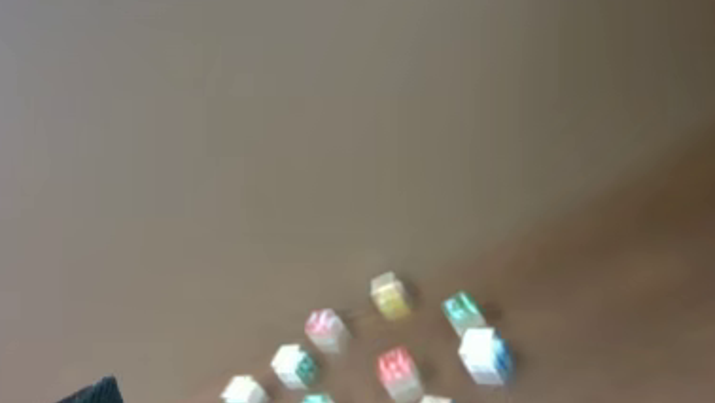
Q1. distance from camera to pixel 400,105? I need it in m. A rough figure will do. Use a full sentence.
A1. Pixel 400,105 appears at a camera distance of 0.66 m.

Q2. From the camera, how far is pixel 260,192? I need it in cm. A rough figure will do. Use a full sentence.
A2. Pixel 260,192 has a depth from the camera of 69 cm.

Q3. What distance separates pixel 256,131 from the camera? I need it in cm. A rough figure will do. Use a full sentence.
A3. Pixel 256,131 has a depth from the camera of 66 cm.

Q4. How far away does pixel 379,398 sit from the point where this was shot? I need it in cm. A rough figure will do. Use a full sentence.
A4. From the lens, pixel 379,398 is about 62 cm away.

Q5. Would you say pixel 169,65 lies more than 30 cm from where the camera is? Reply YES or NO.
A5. YES.

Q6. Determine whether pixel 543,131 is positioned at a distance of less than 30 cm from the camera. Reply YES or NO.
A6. NO.

